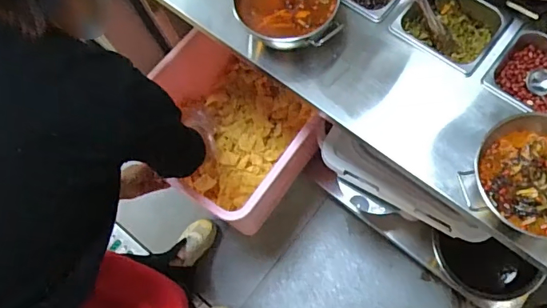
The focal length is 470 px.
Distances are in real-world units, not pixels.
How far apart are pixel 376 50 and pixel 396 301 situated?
84.7 centimetres

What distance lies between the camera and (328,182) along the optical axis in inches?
58.35

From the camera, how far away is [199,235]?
1518 millimetres

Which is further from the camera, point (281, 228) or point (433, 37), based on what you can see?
point (281, 228)

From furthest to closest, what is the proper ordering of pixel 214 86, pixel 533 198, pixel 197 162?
pixel 214 86 > pixel 197 162 > pixel 533 198

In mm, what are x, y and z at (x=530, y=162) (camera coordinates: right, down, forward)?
(380, 13, 661)

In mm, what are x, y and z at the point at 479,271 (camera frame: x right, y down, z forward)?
(568, 324, 1261)

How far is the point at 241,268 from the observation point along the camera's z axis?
1500 mm

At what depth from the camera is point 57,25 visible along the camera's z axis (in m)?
0.70

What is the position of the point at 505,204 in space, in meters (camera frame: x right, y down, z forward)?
(0.333, 0.073, 0.649)

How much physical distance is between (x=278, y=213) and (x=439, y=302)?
1.791 feet

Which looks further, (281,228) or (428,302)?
(281,228)

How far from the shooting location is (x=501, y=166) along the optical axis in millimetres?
677

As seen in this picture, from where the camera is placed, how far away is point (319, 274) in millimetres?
1457

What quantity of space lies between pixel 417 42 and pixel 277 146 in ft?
1.86

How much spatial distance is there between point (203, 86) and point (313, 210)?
1.710ft

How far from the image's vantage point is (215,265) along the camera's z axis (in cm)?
152.0

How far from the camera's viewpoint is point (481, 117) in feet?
2.58

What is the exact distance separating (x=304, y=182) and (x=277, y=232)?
17.8 cm

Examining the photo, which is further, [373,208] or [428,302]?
[428,302]

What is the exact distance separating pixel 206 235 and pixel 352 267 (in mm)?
465

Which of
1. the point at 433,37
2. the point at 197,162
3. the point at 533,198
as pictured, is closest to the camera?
the point at 533,198

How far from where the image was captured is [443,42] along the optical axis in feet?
2.69
